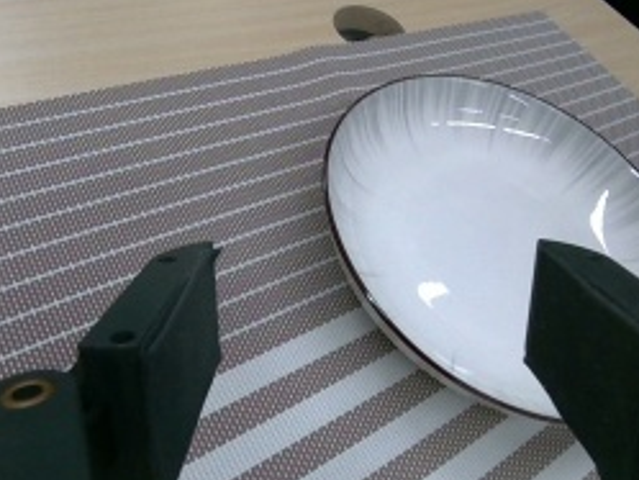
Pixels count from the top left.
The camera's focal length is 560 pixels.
In this image, the depth of the spot at (173, 132) is roughly 26.6 cm.
A string stretched from the white plate located at (501, 237) to the placemat located at (47, 232) would measure 20.5 cm.
In terms of distance to the camera, between the white plate located at (501, 237) and the placemat located at (47, 232) the larger belongs to the white plate.
